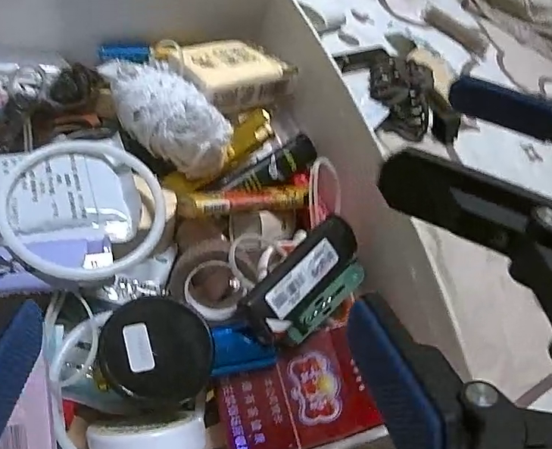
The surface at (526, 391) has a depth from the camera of 32 centimetres.
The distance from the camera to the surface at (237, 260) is 22 centimetres.
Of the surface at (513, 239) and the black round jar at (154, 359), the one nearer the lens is the surface at (513, 239).
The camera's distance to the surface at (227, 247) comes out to 22 centimetres.
